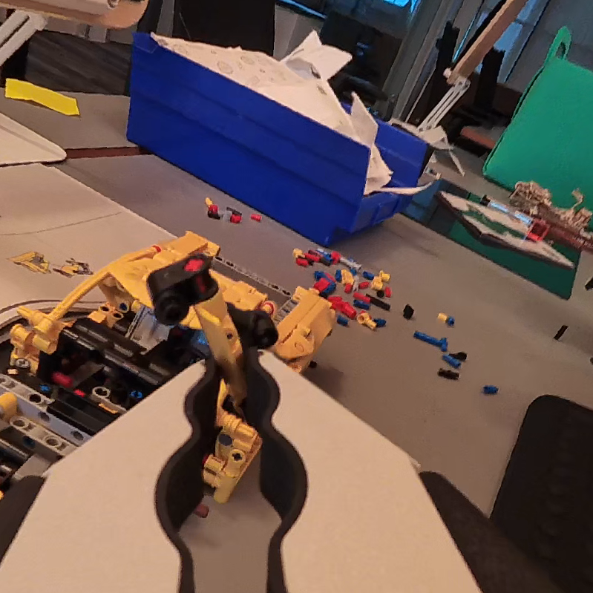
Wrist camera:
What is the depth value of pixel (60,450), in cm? 22.1 centimeters
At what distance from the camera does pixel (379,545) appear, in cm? 7.9 centimeters
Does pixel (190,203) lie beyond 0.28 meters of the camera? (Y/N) Y
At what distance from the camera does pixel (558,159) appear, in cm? 143.1 centimeters
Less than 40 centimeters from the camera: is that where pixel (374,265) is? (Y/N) N
